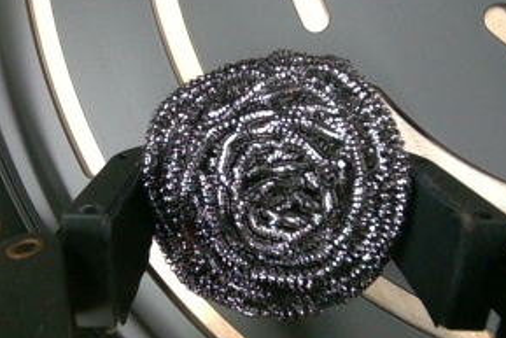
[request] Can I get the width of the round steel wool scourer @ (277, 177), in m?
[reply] approx. 0.05 m
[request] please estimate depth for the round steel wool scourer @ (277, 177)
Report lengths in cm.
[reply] approx. 6 cm
